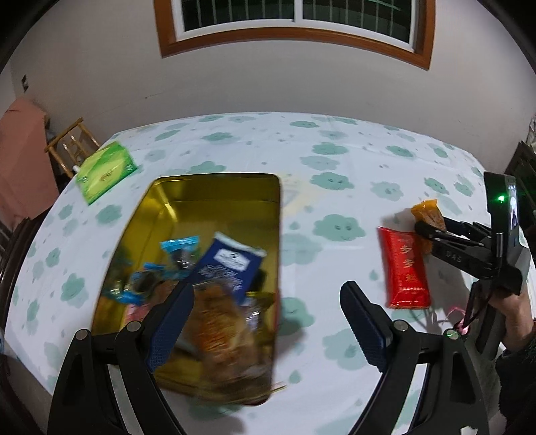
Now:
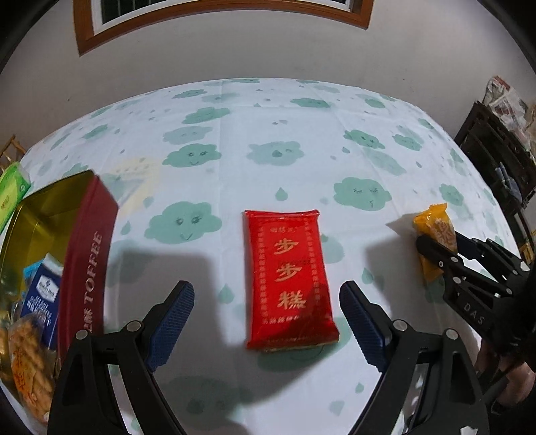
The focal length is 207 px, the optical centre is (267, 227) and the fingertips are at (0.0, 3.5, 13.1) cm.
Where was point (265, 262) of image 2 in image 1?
[397, 257]
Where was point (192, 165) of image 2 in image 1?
[335, 189]
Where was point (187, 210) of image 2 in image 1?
[341, 220]
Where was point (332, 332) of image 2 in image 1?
[428, 299]
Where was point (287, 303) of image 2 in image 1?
[410, 279]
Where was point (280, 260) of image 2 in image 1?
[404, 256]
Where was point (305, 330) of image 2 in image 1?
[417, 297]
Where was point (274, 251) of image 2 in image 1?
[400, 251]
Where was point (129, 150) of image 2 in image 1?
[271, 164]
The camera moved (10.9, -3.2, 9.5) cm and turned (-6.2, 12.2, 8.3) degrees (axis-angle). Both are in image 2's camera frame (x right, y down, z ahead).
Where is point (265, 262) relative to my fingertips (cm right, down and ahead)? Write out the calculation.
Match in image 1: (397, 257)
Lens distortion: too large to triangulate
Depth by eye ≈ 14.1 cm
Right of the camera = (x - centre x) * depth / focal length = (265 - 267) * 14.1 / 207 = -0.1 cm
Down from the camera = (y - centre y) * depth / focal length = (262 - 227) * 14.1 / 207 = 2.4 cm
From the fingertips = (right, down, depth) - fingertips = (-0.1, 2.4, 14.1) - (0.0, 3.5, 13.1) = (-0.1, -1.1, 1.0) cm
Between the fingers? maybe
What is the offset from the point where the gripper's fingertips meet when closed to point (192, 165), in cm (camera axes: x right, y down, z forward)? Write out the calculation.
Match in image 1: (335, 189)
Lens distortion: too large to triangulate
Depth by eye ≈ 20.7 cm
Right of the camera ≈ -8.1 cm
Down from the camera ≈ -6.7 cm
From the fingertips = (right, down, depth) - fingertips = (-8.1, -6.7, 20.7) - (0.0, 3.5, 13.1) = (-8.1, -10.2, 7.6) cm
Between the fingers? no
